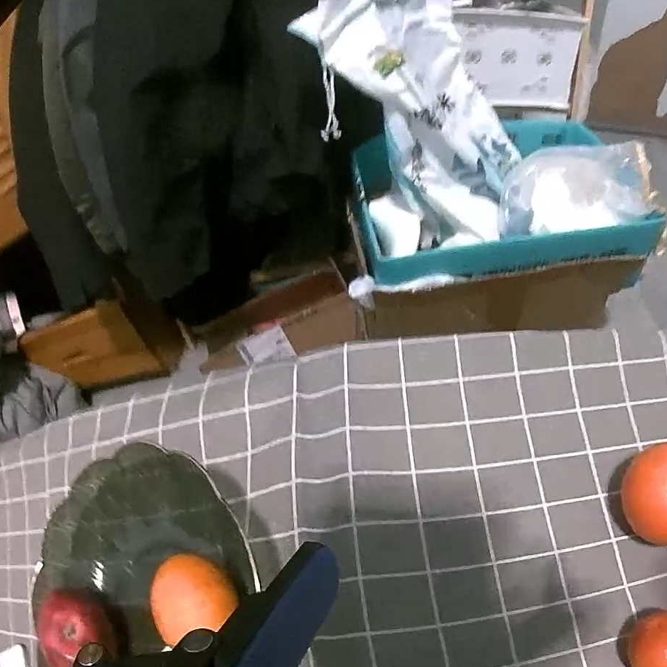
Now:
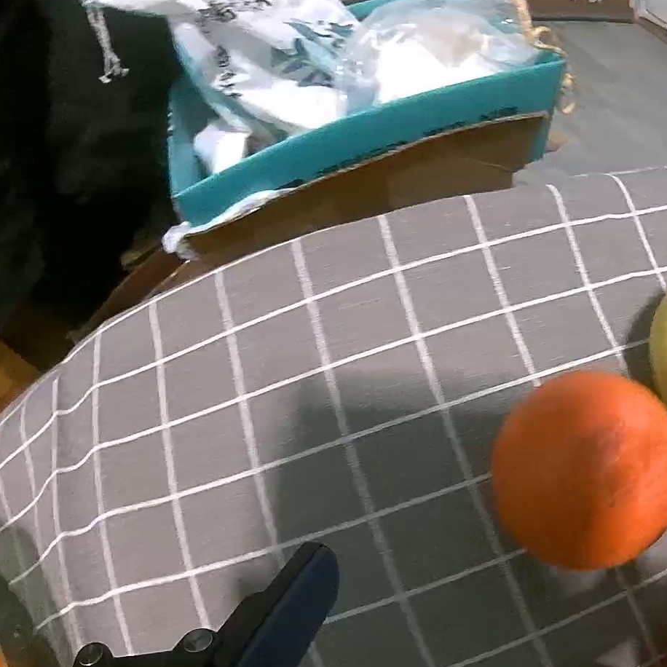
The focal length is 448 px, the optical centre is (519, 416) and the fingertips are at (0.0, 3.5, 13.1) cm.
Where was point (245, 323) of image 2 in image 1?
[472, 377]
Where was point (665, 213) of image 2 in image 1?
out of view
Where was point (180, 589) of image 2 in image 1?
[411, 530]
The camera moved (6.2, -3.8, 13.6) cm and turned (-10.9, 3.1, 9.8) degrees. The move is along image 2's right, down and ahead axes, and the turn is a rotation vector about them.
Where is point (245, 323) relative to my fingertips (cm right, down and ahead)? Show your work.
In image 1: (472, 377)
Lens distortion: too large to triangulate
Estimated depth ≈ 16.9 cm
Right of the camera ≈ -12.2 cm
Down from the camera ≈ -4.1 cm
From the fingertips = (right, down, depth) - fingertips = (-12.2, -4.1, 16.9) - (0.0, 3.5, 13.1) = (-12.2, -7.6, 3.8) cm
Would the fingertips close on that exact spot? no
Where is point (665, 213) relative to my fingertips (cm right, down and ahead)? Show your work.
In image 1: out of view, so can't triangulate
Estimated depth ≈ 21.3 cm
Right of the camera ≈ 7.8 cm
Down from the camera ≈ -10.8 cm
From the fingertips = (right, down, depth) - fingertips = (7.8, -10.8, 21.3) - (0.0, 3.5, 13.1) = (7.8, -14.3, 8.2) cm
Would the fingertips close on that exact spot? no
